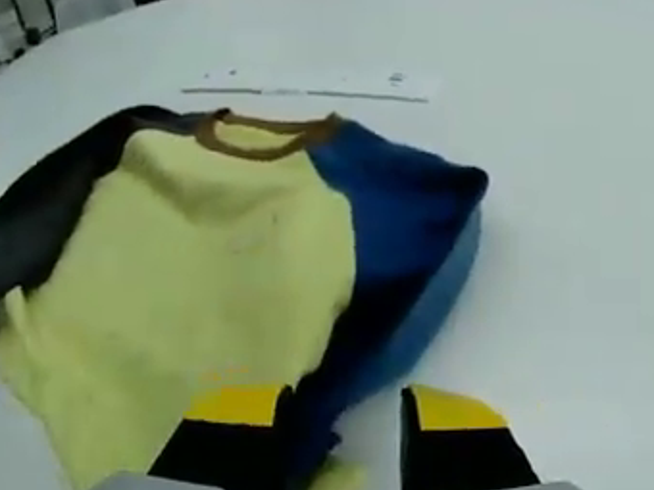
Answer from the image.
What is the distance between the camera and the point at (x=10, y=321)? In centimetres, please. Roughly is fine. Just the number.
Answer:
22
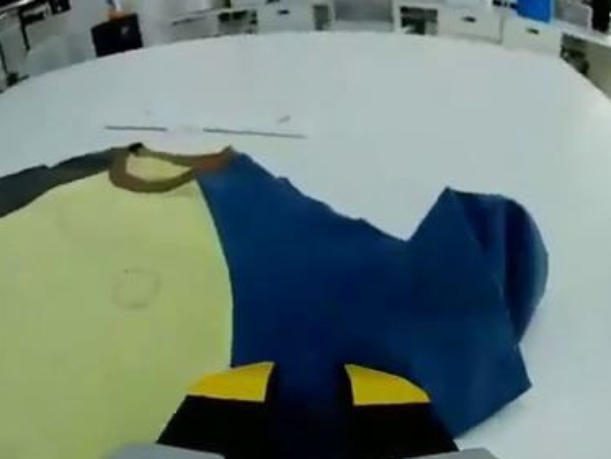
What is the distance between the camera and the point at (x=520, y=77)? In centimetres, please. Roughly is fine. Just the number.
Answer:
47
